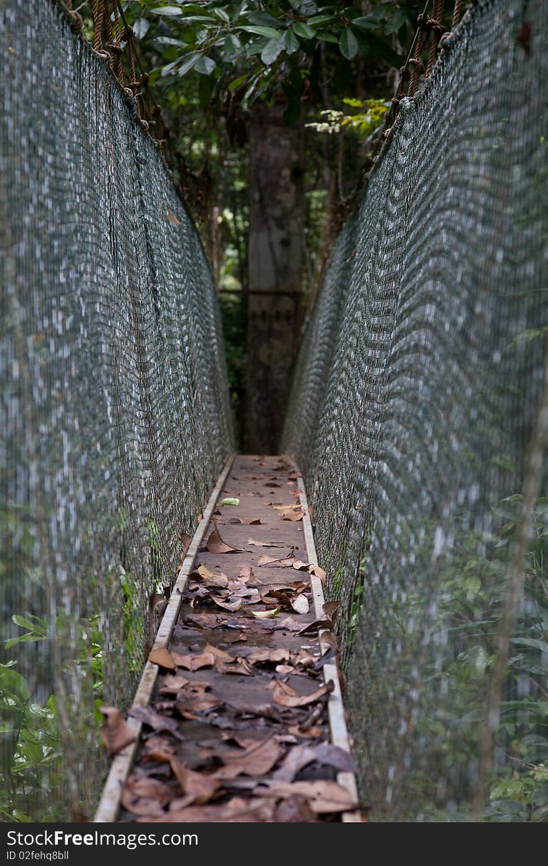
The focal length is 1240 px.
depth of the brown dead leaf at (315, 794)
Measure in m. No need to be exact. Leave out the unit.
1.7
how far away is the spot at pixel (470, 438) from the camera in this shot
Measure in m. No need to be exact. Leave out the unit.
1.6
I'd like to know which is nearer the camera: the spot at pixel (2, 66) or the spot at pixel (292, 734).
spot at pixel (2, 66)
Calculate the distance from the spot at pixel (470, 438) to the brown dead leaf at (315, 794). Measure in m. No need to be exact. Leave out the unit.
0.5
